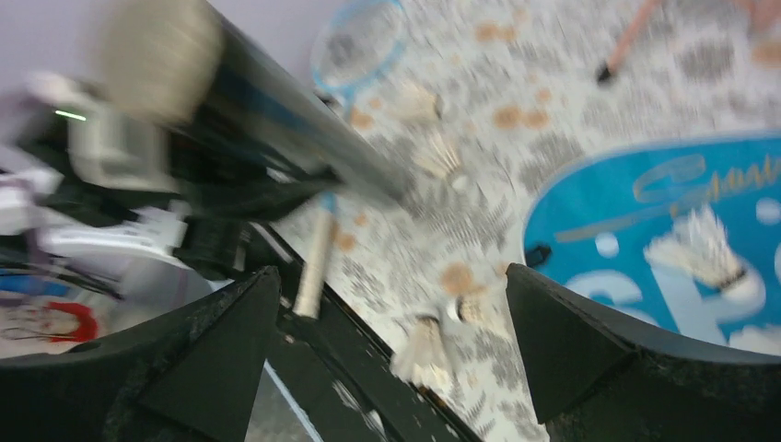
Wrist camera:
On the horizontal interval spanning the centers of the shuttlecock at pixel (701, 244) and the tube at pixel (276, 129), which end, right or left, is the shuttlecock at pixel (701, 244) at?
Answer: right
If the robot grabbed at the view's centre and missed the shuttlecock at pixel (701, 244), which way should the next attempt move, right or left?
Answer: right
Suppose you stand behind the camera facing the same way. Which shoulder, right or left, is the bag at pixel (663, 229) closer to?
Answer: right
